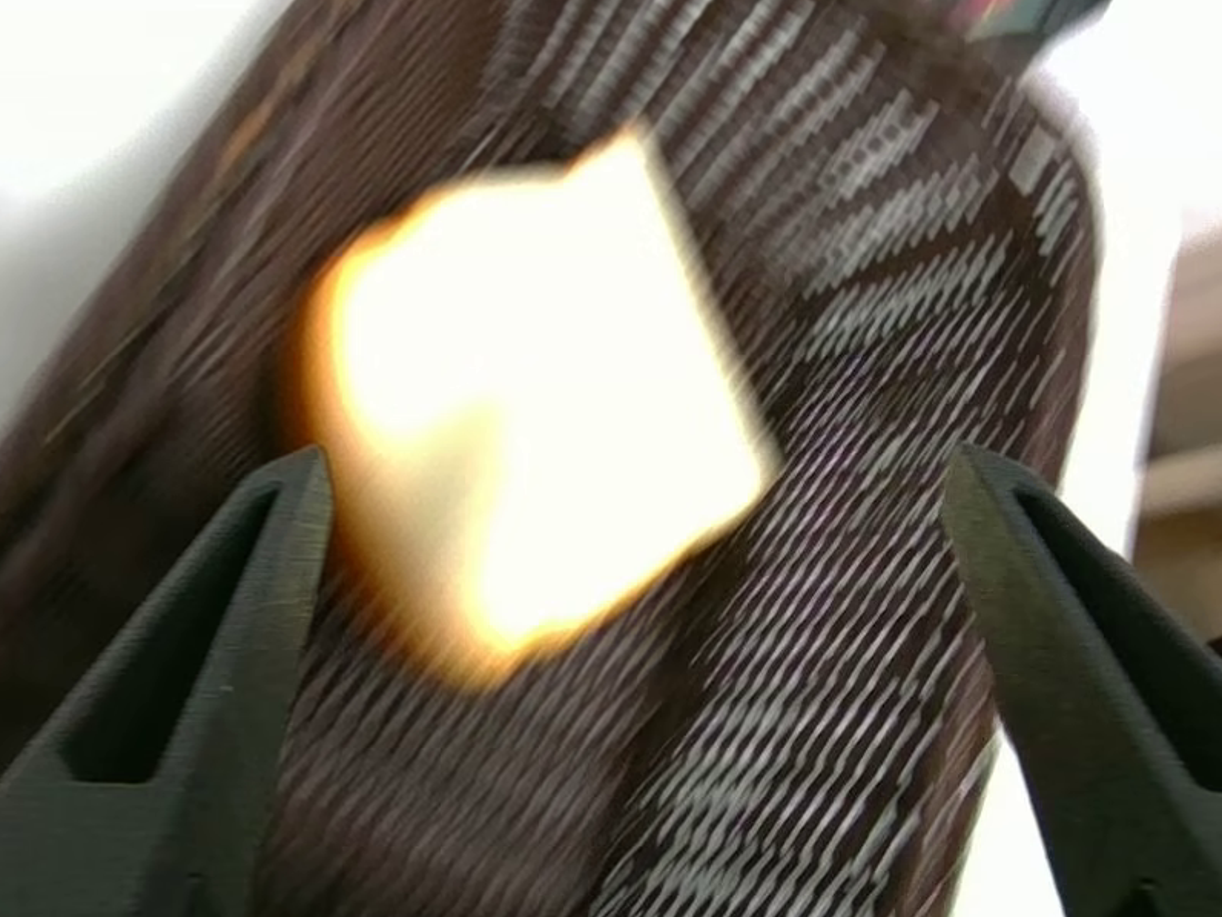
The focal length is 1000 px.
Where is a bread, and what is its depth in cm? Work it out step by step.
Location: (524, 409)
Endpoints: (432, 189), (605, 616)
Span in pixels = sqrt((605 - 432)^2 + (616 - 189)^2) = 461 px
Real span: about 11.1 cm
Depth = focal length * real span / span in pixels = 1000 * 11.1 / 461 = 24.1 cm
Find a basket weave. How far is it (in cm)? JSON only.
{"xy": [815, 699], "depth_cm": 26.4}
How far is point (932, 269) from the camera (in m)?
0.314
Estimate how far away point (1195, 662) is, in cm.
9.2
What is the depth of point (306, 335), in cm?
21.2
